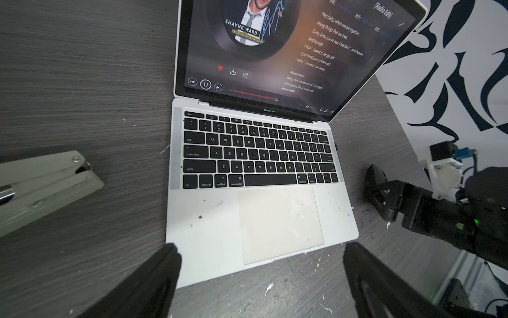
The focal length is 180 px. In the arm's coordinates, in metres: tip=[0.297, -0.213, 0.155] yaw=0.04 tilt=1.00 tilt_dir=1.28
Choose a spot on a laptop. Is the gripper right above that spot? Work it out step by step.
Laptop: pixel (208, 234)
Spot straight below the gripper: (205, 248)
Error right in the image ≈ 0.003 m
Error up in the image ≈ 0.015 m
Image right, in the arm's axes = (cos(yaw), sin(yaw)) = (cos(0.04), sin(0.04)) = (0.999, 0.040)
Image up, in the arm's axes = (-sin(yaw), cos(yaw)) = (-0.040, 0.999)
Move = error right × image right + error up × image up = 0.003 × (0.999, 0.040) + 0.015 × (-0.040, 0.999) = (0.002, 0.015) m
Goal = tip + move = (0.297, -0.213) + (0.002, 0.015) = (0.299, -0.198) m
Length of the move = √(0.002² + 0.015²) = 0.015 m
Lined up (within 0.02 m)? 0.015 < 0.02, so yes
